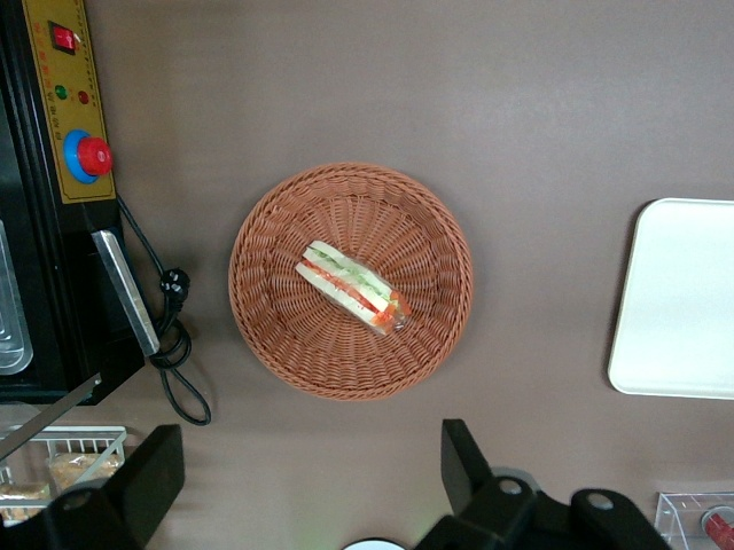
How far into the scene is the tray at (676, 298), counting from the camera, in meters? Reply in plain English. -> Somewhere near 0.573 metres.
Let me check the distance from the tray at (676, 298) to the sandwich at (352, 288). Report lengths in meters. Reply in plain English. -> I get 0.426 metres.
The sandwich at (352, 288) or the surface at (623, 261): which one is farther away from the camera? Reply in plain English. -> I think the surface at (623, 261).
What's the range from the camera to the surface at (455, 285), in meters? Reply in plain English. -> Looks like 0.541 metres.
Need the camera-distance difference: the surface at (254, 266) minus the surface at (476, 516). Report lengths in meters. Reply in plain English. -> By about 0.454 metres.
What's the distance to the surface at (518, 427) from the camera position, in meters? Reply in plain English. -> Roughly 0.629 metres from the viewpoint.
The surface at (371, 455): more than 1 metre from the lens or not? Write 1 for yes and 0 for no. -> 0
